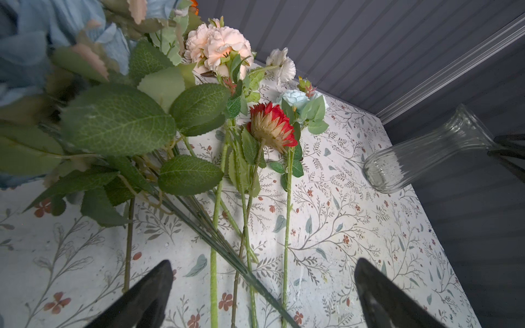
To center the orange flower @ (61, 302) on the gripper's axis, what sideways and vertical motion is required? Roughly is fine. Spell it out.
left one hundred sixty-five millimetres, down seventy-five millimetres

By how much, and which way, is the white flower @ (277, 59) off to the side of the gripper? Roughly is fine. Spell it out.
right thirty-nine millimetres

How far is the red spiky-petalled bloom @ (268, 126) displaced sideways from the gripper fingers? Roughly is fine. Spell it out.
right thirteen millimetres

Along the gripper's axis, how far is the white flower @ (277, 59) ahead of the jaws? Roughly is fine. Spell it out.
three hundred ninety-nine millimetres

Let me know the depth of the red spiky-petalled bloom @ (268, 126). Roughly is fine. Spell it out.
two hundred eighty-nine millimetres

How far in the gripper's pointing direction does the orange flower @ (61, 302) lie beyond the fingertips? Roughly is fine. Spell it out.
twenty-eight millimetres

